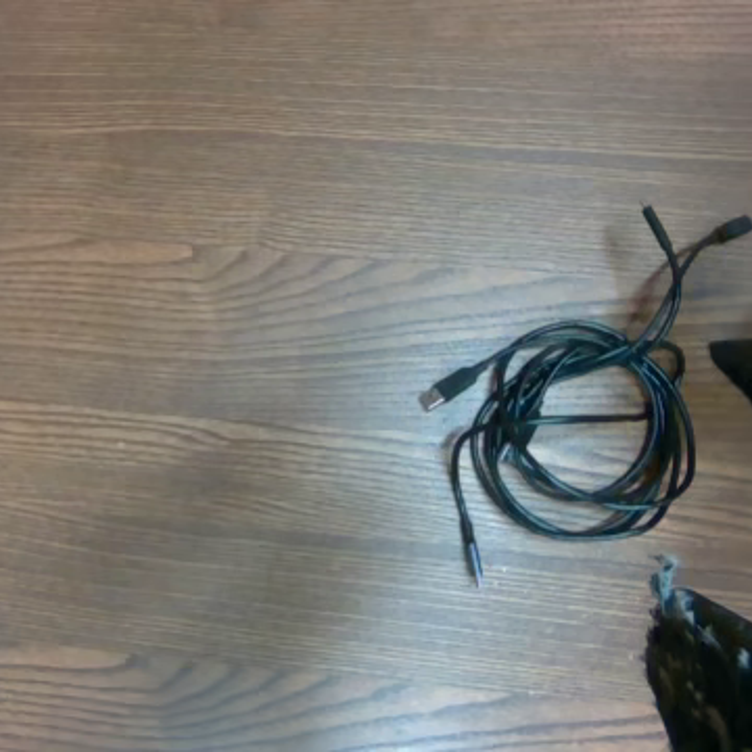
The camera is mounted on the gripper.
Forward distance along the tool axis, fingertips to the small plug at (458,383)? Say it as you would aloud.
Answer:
thirty-five centimetres
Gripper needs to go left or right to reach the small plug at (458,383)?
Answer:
right
